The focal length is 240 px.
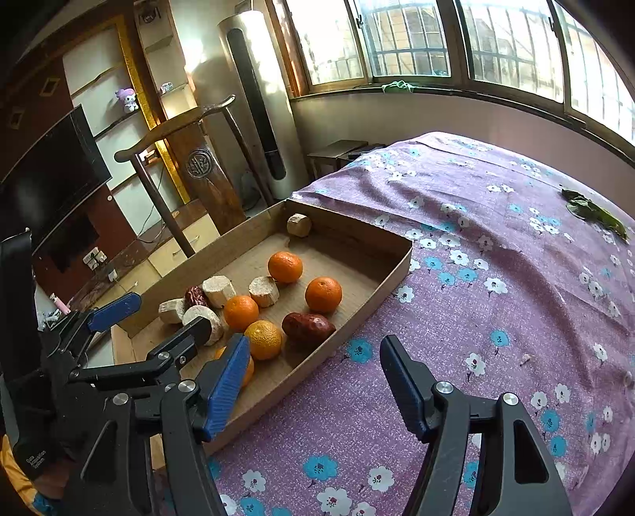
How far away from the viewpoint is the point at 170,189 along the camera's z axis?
5.527ft

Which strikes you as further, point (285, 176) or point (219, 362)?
point (285, 176)

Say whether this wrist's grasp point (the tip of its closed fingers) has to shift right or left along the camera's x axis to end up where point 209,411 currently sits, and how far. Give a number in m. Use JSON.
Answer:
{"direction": "left", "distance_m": 0.036}

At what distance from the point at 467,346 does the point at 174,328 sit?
1.001 ft

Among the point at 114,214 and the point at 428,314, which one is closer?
the point at 428,314

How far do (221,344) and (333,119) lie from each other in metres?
1.819

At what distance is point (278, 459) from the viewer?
14.4 centimetres

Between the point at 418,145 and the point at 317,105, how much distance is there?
4.794 ft

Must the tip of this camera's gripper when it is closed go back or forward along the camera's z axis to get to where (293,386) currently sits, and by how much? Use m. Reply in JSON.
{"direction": "forward", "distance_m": 0.044}

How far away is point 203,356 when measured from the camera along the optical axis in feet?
0.697

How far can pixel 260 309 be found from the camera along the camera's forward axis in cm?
24.6

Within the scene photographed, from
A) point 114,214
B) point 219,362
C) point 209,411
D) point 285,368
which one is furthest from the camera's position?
point 114,214

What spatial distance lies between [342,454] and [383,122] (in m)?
1.638

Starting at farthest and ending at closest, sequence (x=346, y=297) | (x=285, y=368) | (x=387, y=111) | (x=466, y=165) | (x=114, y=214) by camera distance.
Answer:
(x=114, y=214)
(x=387, y=111)
(x=466, y=165)
(x=346, y=297)
(x=285, y=368)

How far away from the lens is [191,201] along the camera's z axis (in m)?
1.808

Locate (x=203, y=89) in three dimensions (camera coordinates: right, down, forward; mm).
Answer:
(-856, -1437, 1342)

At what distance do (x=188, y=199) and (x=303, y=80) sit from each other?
1394 millimetres

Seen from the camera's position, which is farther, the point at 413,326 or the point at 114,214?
the point at 114,214

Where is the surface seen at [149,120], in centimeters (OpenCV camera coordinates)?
(-123.5, -115.7, 124.1)

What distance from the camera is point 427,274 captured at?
9.43 inches

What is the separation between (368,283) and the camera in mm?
245

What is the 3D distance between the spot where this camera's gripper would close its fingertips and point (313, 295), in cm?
9.0

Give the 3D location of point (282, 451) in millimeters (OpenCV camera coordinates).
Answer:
(-24, 134, 148)

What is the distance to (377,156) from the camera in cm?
45.5

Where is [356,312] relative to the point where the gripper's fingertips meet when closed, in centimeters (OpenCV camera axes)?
(3.1, -0.7, 5.2)

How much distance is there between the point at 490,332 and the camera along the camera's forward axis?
0.172 meters

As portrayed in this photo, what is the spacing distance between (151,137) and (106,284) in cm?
130.6
